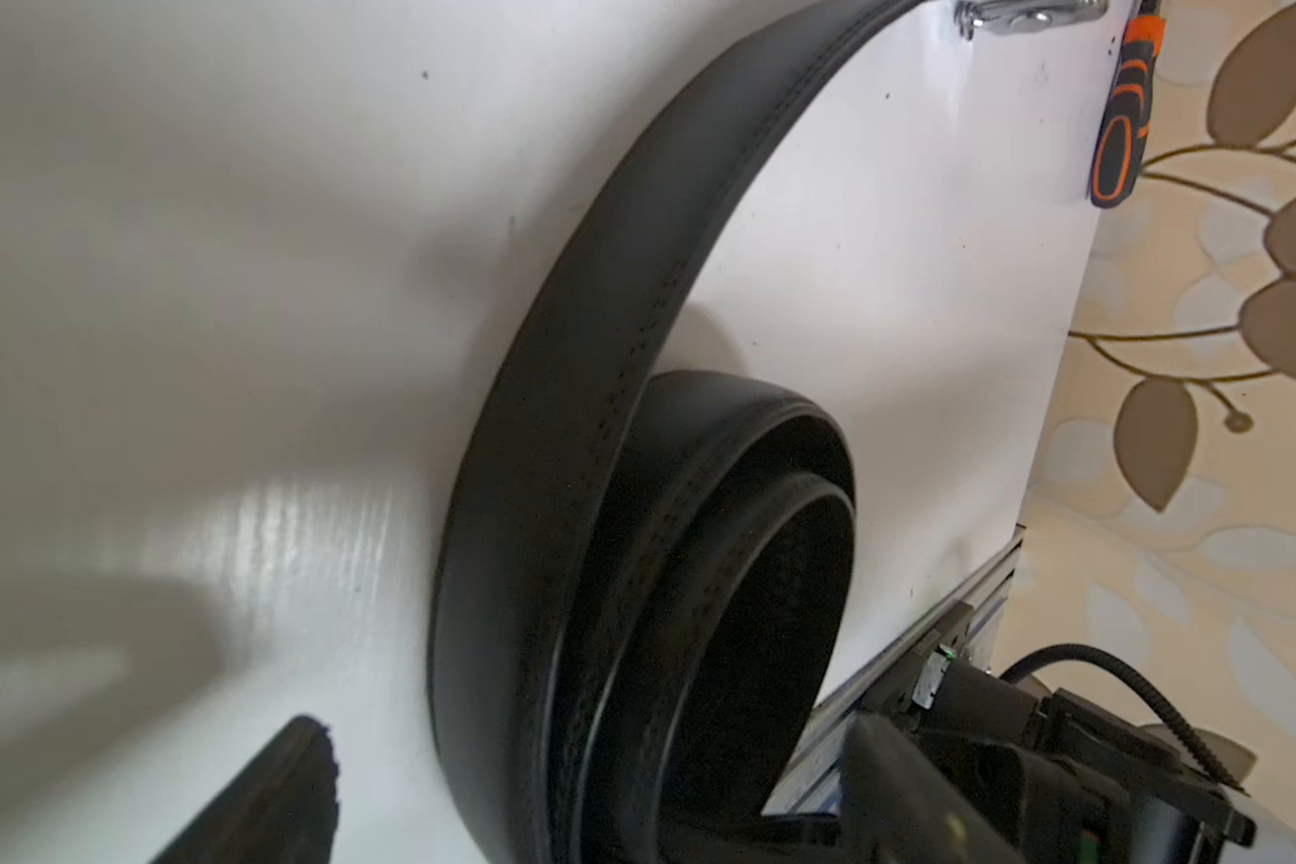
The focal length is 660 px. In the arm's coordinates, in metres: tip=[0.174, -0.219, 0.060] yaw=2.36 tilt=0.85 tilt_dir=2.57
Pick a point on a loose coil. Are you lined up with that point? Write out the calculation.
Loose coil: at (630, 569)
Going straight down, the gripper lands at: (404, 604)
Offset right in the picture ≈ 0.025 m
Offset up in the picture ≈ 0.011 m
Picture right, in the arm's axes = (cos(yaw), sin(yaw)) = (cos(2.36), sin(2.36)) = (-0.710, 0.704)
Picture up, in the arm's axes = (-sin(yaw), cos(yaw)) = (-0.704, -0.710)
Move = offset right × picture right + offset up × picture up = 0.025 × (-0.710, 0.704) + 0.011 × (-0.704, -0.710) = (-0.025, 0.010) m
New position = tip + move = (0.174, -0.219) + (-0.025, 0.010) = (0.149, -0.209) m
Distance to move = √((-0.025)² + 0.010²) = 0.027 m
Lined up (within 0.02 m)? 0.027 ≥ 0.02, so no
